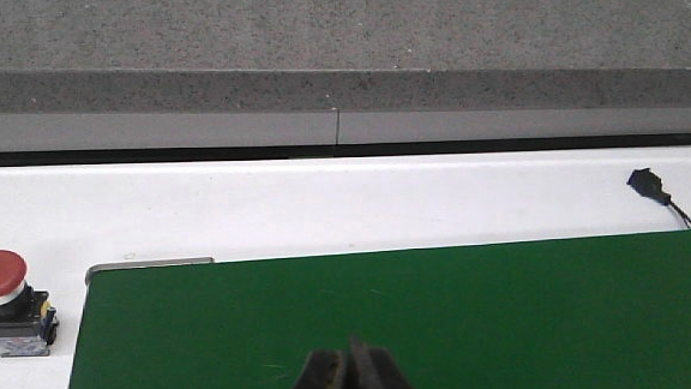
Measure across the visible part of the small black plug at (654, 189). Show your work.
Physical size ≈ 4.3 cm
Endpoints: (633, 171), (669, 203)
Apparent size = √((669 - 633)² + (203 - 171)²) = 48 px
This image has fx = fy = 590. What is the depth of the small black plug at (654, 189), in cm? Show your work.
Depth = focal length × physical size / apparent size = 590 × 4.3 / 48 = 52.9 cm
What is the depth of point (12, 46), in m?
0.495
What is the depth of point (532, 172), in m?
0.573
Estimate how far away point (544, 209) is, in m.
0.538
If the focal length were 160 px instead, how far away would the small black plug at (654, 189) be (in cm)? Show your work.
Depth = focal length × physical size / apparent size = 160 × 4.3 / 48 = 14.3 cm
